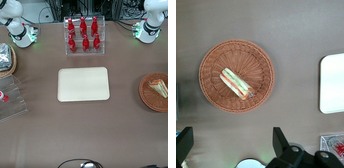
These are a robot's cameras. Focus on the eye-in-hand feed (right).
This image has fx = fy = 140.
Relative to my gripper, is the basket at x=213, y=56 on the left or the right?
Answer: Going by the photo, left.
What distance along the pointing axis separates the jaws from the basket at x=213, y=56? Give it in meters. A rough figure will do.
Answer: Approx. 0.38 m.
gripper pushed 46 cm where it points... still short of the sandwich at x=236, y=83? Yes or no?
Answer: No
